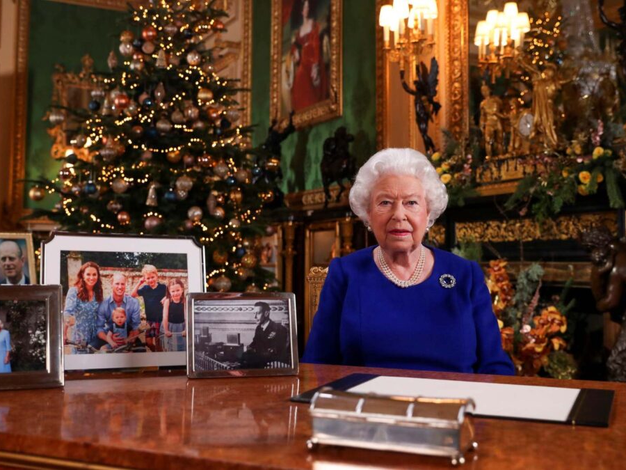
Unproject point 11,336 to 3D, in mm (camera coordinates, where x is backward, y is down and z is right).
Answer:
(-1338, 187, -554)

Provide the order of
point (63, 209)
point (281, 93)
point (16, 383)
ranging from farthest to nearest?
point (281, 93) > point (63, 209) > point (16, 383)

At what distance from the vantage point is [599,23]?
4.91 m

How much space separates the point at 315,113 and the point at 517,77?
316 centimetres

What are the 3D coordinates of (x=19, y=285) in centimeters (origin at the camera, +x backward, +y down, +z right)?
(-138, 10, -56)

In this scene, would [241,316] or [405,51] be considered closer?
[241,316]

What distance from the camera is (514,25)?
5.39 metres

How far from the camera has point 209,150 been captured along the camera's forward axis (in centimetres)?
566

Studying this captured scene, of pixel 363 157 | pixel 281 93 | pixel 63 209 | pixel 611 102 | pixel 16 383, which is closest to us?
pixel 16 383

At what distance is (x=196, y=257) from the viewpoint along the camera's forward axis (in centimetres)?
166

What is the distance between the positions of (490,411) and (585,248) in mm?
3713

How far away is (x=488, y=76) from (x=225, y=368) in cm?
486

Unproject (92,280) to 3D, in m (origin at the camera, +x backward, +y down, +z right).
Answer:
(-1.54, 0.10, -0.47)

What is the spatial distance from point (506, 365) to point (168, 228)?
3.78 m

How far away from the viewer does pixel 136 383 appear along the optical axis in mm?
1422

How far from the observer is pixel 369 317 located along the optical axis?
1.97m

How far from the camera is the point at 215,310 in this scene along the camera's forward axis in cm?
151

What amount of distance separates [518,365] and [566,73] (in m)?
2.30

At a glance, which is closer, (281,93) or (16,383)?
(16,383)

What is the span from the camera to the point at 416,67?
20.3 ft

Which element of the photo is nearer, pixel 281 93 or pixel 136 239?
pixel 136 239

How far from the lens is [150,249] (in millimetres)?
1623

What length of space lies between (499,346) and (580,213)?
3.02 meters
